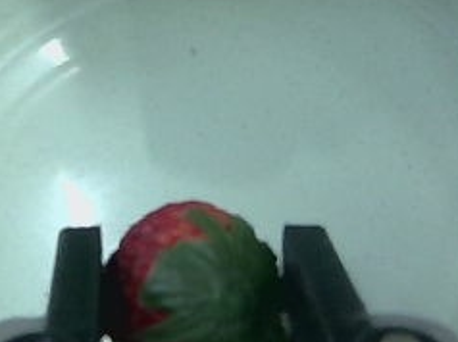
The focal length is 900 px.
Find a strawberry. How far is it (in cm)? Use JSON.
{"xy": [195, 316], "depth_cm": 14.5}
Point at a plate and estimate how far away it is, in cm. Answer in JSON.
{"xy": [276, 47], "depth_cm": 19.9}
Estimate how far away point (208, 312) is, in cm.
14.6
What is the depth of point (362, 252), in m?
0.214
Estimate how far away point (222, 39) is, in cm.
19.9
